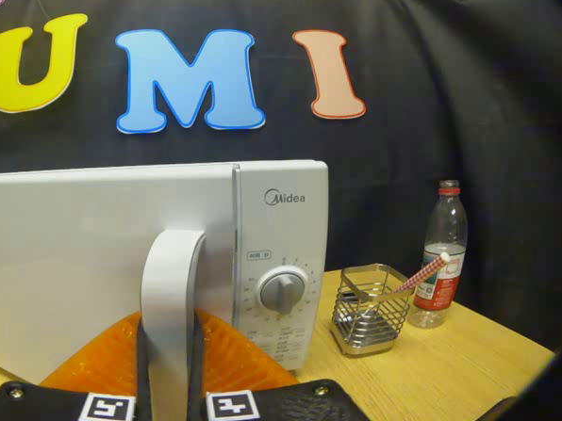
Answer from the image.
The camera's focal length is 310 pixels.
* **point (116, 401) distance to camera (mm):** 59
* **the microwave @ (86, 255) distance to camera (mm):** 135
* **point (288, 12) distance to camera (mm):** 697
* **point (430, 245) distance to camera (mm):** 374
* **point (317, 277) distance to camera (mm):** 246
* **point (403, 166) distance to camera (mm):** 771
